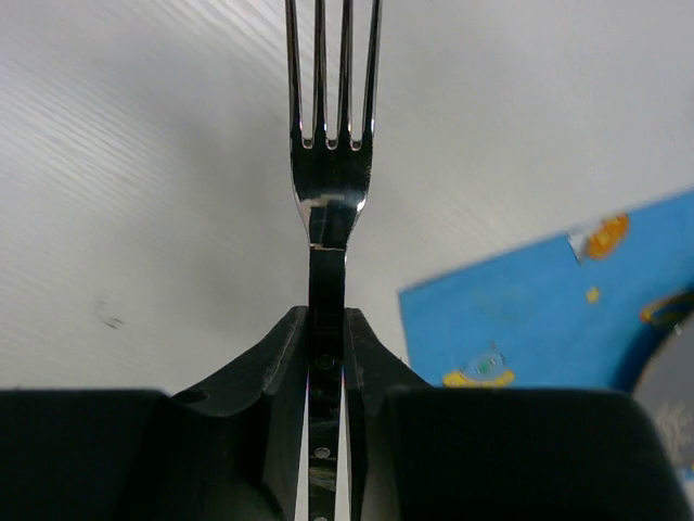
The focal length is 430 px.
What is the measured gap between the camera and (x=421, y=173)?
219mm

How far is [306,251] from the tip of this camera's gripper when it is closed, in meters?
0.077

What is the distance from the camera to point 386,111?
0.657ft

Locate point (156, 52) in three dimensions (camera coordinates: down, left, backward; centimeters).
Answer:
(-8.5, 7.4, -16.6)

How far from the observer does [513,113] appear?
21.9 cm

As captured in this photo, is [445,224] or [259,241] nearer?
[259,241]

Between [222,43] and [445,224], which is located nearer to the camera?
[222,43]

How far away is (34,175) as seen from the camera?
17.3 cm

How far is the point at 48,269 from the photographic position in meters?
0.190

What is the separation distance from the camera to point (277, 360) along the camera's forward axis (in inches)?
3.72

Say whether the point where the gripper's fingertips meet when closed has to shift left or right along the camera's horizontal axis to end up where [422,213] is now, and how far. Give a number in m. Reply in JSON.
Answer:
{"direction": "right", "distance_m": 0.048}

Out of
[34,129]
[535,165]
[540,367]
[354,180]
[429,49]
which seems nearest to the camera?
[354,180]

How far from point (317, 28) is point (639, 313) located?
0.322 m

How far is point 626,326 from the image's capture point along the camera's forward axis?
0.317 m

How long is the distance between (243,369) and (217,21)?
0.478ft

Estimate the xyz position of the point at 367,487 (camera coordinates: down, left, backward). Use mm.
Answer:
(33, -4, -62)

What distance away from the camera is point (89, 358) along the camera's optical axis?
8.41 inches

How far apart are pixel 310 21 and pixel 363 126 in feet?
0.285

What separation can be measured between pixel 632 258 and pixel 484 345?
4.70 inches

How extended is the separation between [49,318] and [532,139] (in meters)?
0.262

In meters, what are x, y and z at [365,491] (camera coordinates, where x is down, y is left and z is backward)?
(0.034, -0.004, -0.065)

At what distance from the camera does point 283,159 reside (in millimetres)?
197

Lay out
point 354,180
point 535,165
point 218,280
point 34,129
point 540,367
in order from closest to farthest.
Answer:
point 354,180, point 34,129, point 218,280, point 535,165, point 540,367

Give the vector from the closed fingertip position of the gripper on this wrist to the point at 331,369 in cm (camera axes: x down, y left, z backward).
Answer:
(1.5, -0.2, 1.7)

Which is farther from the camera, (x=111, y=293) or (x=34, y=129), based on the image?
(x=111, y=293)

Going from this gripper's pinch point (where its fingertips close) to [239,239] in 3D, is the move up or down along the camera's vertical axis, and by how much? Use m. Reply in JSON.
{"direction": "up", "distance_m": 0.031}
